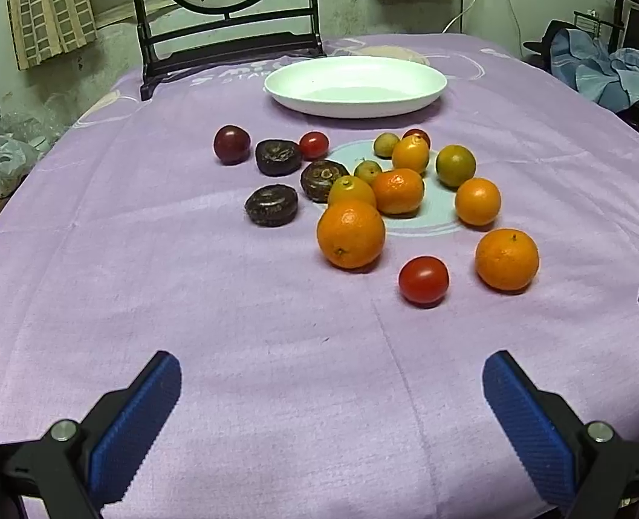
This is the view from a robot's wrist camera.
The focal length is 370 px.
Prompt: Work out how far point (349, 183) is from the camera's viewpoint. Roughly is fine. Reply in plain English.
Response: Its depth is about 26 centimeters.

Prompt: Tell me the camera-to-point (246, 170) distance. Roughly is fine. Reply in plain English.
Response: I'd say 35 centimeters.

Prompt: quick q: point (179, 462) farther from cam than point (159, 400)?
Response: Yes

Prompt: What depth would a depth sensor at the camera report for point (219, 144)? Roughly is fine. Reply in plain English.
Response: The depth is 35 centimeters.

